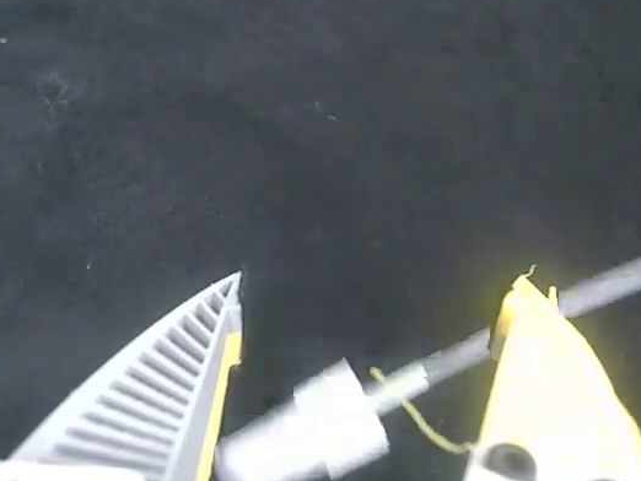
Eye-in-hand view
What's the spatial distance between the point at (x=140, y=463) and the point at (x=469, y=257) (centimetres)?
Measured in 3D, the distance from the point at (x=140, y=463) to the point at (x=469, y=257) is 11.2 centimetres.
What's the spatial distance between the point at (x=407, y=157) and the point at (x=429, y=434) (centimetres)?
Measured in 3D, the distance from the point at (x=407, y=157) to the point at (x=429, y=434) is 8.1 centimetres.
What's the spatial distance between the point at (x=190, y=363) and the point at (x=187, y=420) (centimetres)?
Measured in 3D, the distance from the point at (x=190, y=363) to the point at (x=187, y=420) is 1.4 centimetres.
